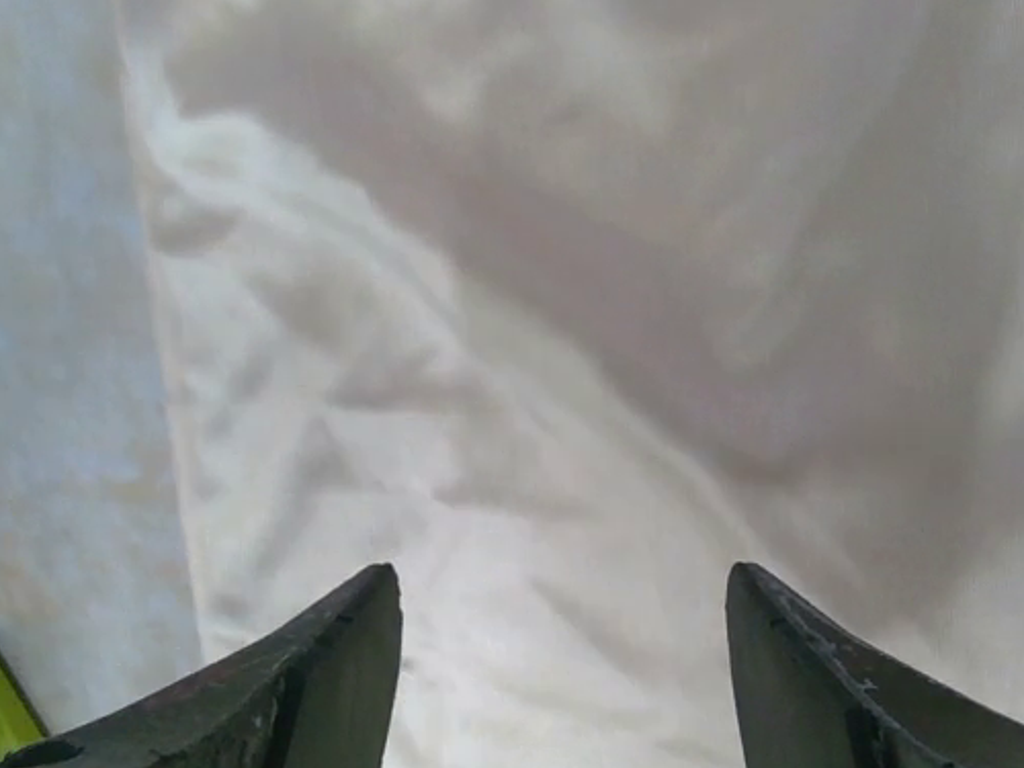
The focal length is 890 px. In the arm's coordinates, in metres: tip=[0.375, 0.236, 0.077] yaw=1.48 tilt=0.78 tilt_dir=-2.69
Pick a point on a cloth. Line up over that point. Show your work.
Cloth: pixel (883, 275)
Going straight down, the gripper lands at: (690, 495)
Gap right in the image: about 0.039 m
Gap up in the image: about 0.050 m
Image right, in the arm's axes = (cos(yaw), sin(yaw)) = (cos(1.48), sin(1.48)) = (0.091, 0.996)
Image up, in the arm's axes = (-sin(yaw), cos(yaw)) = (-0.996, 0.091)
Move = gap right * image right + gap up * image up = 0.039 * (0.091, 0.996) + 0.050 * (-0.996, 0.091) = (-0.046, 0.043) m
Goal = tip + move = (0.375, 0.236) + (-0.046, 0.043) = (0.329, 0.279) m
Length of the move = sqrt((-0.046)^2 + 0.043^2) = 0.063 m
Lined up before the move (within 0.02 m)? 0.063 >= 0.02, so no
